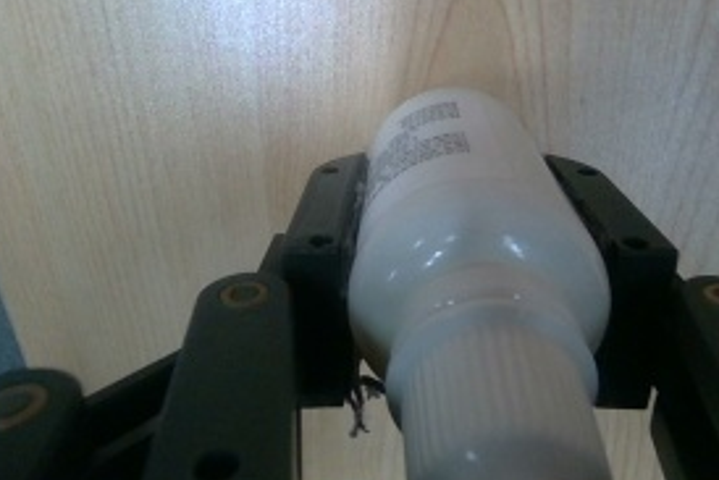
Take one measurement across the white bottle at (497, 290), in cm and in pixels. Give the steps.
Real span ≈ 3.3 cm
Endpoints: (349, 293), (607, 289)
Span in pixels = √((607 − 349)² + (293 − 289)²) = 258 px
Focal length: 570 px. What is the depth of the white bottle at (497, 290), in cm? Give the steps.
Distance = focal length × real span ÷ span in pixels = 570 × 3.3 ÷ 258 = 7.3 cm
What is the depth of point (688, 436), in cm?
6.6
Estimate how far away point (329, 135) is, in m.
0.13
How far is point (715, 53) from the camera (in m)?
0.12
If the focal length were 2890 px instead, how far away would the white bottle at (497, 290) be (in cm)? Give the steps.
Distance = focal length × real span ÷ span in pixels = 2890 × 3.3 ÷ 258 = 37.0 cm
